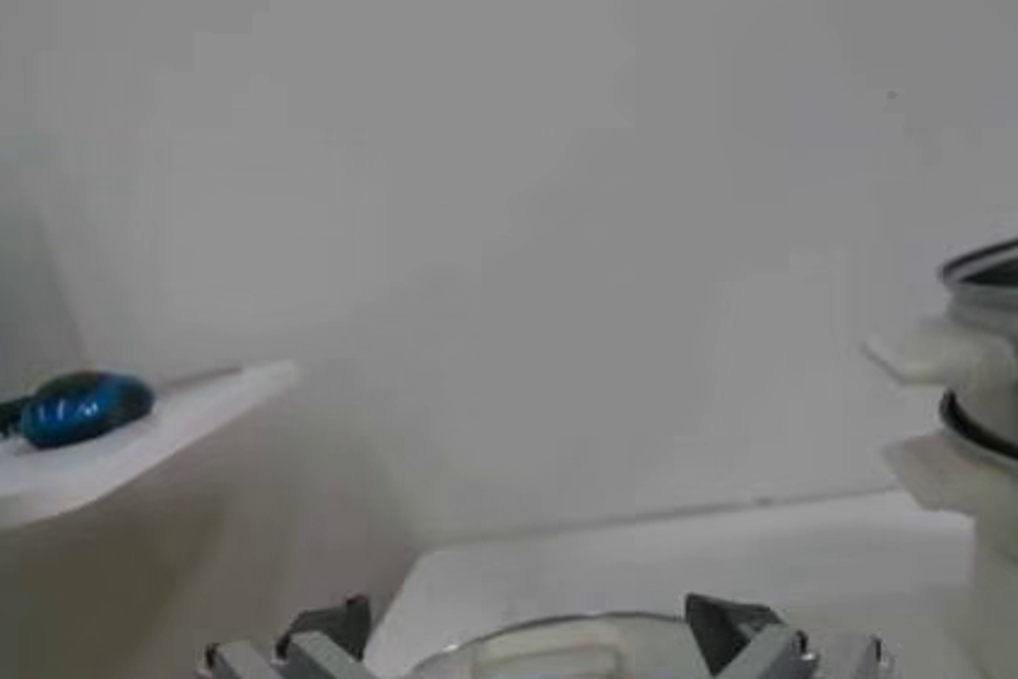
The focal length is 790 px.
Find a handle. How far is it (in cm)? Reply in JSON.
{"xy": [954, 357], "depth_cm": 34.4}
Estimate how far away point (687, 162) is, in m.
0.66
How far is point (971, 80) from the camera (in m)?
0.60
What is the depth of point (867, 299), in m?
0.66
